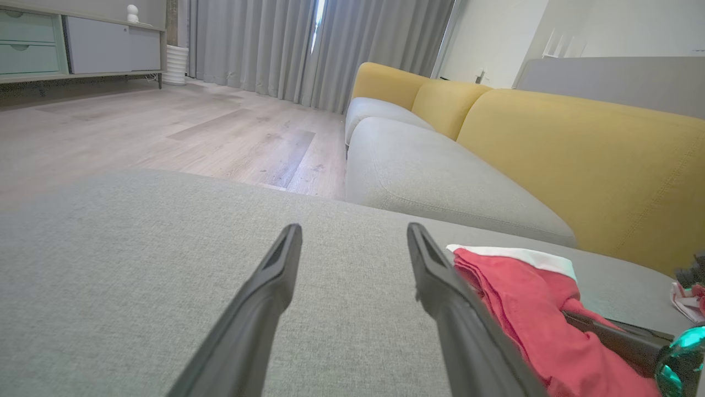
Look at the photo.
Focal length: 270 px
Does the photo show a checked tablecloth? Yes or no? no
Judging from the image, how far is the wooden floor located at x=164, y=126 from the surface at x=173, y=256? 1755 millimetres or so.
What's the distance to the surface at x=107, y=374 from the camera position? Approximately 142 millimetres.
